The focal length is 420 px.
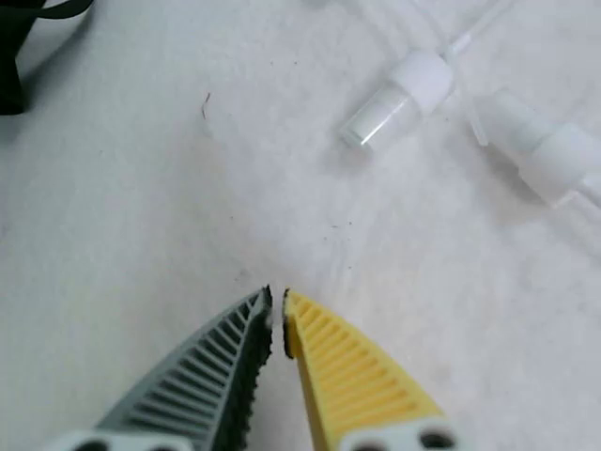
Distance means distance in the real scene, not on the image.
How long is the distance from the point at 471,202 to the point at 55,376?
0.188 meters

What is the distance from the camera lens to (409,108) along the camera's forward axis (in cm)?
18.0

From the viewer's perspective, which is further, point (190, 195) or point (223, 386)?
point (190, 195)

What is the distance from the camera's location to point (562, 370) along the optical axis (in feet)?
0.452

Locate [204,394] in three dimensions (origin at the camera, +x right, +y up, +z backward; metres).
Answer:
(-0.020, -0.035, -0.089)

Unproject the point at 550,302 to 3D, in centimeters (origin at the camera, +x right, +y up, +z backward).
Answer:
(8.5, -2.6, -14.4)

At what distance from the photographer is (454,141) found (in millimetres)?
169

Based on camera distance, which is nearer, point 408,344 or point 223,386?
point 223,386

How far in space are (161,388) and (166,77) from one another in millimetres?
174

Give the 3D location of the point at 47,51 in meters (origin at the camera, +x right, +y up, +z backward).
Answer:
(-0.147, 0.102, -0.247)

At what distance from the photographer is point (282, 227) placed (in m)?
0.178

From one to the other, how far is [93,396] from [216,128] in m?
0.128

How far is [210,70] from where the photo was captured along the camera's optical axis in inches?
8.33

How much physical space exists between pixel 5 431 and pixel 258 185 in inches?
6.05

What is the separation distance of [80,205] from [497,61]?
19.9cm

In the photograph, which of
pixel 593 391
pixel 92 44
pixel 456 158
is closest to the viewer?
pixel 593 391

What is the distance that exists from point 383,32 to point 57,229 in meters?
0.181

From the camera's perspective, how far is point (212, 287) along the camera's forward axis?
0.178m

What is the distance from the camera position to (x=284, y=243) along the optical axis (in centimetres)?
17.5

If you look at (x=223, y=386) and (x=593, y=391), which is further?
(x=593, y=391)

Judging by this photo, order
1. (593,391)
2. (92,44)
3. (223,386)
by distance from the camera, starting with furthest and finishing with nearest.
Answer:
(92,44) → (593,391) → (223,386)

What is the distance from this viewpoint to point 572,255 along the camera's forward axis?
147mm

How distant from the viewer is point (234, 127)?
0.650 ft
